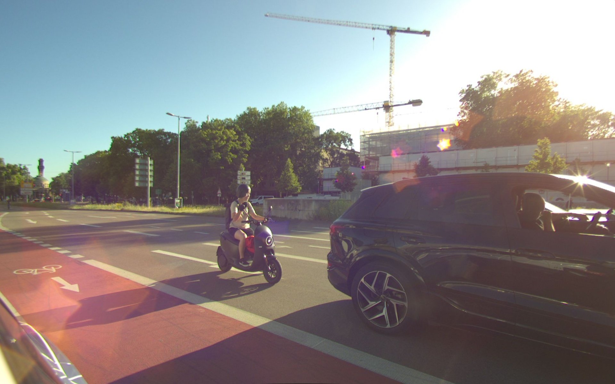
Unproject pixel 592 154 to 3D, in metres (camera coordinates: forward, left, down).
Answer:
(37.42, -33.89, -4.16)

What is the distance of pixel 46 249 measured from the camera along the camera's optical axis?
9348 millimetres

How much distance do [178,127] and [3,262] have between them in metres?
23.0

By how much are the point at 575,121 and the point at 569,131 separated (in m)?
5.70

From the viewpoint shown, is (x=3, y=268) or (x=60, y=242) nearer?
(x=3, y=268)

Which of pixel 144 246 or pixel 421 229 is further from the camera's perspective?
pixel 144 246

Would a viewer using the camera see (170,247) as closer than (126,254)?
No

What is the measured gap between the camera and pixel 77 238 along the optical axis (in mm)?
11864

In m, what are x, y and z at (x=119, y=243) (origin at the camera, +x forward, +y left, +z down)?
(10.35, 5.92, 1.65)

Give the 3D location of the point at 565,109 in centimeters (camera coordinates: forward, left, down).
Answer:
(4542, -3732, -1122)

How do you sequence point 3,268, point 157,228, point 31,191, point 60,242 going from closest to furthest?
point 3,268
point 60,242
point 157,228
point 31,191

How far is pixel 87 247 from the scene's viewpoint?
9591 millimetres

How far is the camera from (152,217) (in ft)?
77.2

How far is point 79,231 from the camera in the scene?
14.3m

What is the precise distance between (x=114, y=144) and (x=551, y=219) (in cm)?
9184

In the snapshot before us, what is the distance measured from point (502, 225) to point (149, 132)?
270 ft

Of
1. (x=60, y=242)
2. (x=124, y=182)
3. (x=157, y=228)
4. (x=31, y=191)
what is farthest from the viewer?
(x=124, y=182)

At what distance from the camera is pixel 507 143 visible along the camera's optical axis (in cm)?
4832

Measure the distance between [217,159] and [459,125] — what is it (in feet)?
151

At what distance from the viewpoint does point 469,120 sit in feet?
192

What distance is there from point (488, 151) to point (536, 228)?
47986 millimetres

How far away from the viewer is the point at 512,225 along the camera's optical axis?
275 centimetres

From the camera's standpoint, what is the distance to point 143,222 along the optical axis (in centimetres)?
1875
